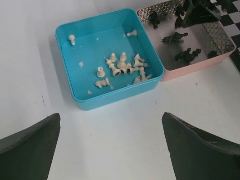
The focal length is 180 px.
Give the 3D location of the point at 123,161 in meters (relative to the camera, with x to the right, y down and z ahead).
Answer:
(0.006, 0.136, 0.332)

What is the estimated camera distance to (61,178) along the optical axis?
0.32 metres

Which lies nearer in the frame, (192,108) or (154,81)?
(154,81)

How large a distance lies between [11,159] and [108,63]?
0.33 metres

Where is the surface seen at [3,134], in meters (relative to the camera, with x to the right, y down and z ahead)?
(-0.232, 0.090, 0.339)

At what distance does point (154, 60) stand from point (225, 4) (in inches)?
6.05

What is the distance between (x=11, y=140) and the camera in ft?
0.28

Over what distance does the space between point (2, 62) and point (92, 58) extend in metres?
0.21

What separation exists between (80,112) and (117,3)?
31.3cm

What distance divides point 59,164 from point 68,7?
388 mm

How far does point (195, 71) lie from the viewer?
405 mm

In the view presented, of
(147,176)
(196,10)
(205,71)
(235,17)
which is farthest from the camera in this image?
(235,17)

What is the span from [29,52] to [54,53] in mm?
60

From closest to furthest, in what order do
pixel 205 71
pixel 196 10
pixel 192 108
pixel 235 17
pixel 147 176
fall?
1. pixel 147 176
2. pixel 196 10
3. pixel 192 108
4. pixel 205 71
5. pixel 235 17

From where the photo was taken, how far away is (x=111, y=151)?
338 millimetres

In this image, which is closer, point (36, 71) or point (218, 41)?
point (36, 71)

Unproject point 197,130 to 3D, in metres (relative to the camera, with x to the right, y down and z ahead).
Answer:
(0.045, 0.023, 0.102)

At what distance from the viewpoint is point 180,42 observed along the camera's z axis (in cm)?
43.5

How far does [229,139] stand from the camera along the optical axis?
0.36 metres

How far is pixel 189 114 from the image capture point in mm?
372

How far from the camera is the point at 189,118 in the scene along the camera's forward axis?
36.9 cm

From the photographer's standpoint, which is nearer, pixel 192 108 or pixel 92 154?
pixel 92 154

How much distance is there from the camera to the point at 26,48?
0.41 metres
